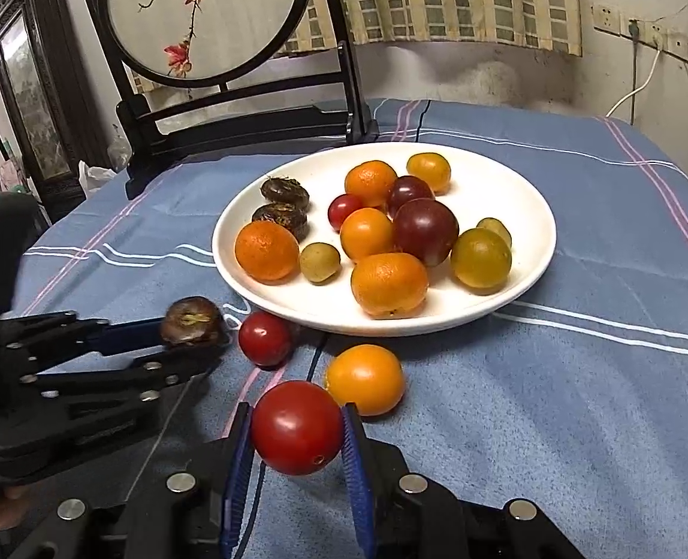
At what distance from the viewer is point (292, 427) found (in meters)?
0.102

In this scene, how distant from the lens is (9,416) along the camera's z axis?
0.081 metres

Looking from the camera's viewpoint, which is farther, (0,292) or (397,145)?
(397,145)

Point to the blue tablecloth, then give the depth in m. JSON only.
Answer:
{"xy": [596, 422], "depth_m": 0.148}

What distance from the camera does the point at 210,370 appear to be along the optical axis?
0.683ft

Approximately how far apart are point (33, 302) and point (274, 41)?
420 mm

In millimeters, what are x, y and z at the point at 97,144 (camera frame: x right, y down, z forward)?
(-1066, -643, 1301)

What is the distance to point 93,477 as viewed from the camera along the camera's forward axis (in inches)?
6.03

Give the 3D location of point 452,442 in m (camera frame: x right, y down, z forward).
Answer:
(0.053, 0.075, 0.158)

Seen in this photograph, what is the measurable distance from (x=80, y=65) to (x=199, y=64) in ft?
4.404

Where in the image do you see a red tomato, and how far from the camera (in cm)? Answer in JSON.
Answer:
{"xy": [298, 426], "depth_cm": 10.2}

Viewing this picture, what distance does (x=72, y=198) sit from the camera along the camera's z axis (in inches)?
54.24

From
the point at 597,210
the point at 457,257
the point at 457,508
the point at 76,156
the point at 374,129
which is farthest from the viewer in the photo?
the point at 76,156

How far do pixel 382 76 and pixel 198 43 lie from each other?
2.420 ft

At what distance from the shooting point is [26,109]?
1120 millimetres

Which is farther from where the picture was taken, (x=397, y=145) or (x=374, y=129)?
(x=374, y=129)

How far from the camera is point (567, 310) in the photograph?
21.0 centimetres

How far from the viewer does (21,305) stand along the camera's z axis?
0.309m

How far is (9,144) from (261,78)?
1.457 meters

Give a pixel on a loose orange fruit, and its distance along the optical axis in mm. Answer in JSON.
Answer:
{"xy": [365, 378], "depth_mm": 163}
